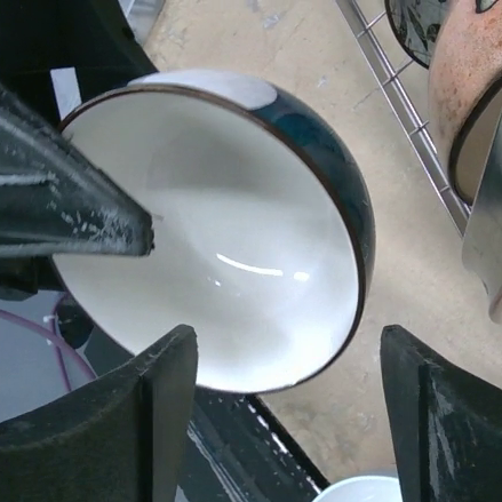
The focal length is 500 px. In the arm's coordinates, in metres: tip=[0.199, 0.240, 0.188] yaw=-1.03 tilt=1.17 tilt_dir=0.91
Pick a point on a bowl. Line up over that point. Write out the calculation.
Bowl: pixel (222, 153)
Going straight down, the gripper lands at: (329, 334)
Gap right in the picture ~ -0.020 m
Gap up in the picture ~ 0.058 m
Picture right, in the arm's axes = (cos(yaw), sin(yaw)) = (cos(-1.03), sin(-1.03)) = (0.515, -0.857)
Picture up, in the arm's axes = (-sin(yaw), cos(yaw)) = (0.857, 0.515)
Move = gap right * picture right + gap up * picture up = -0.020 * (0.515, -0.857) + 0.058 * (0.857, 0.515) = (0.039, 0.047) m
New position = tip + move = (0.199, 0.240) + (0.039, 0.047) = (0.238, 0.287) m
Length of the move = sqrt(0.039**2 + 0.047**2) = 0.061 m
Lined up to begin with (within 0.02 m)? 0.061 >= 0.02, so no
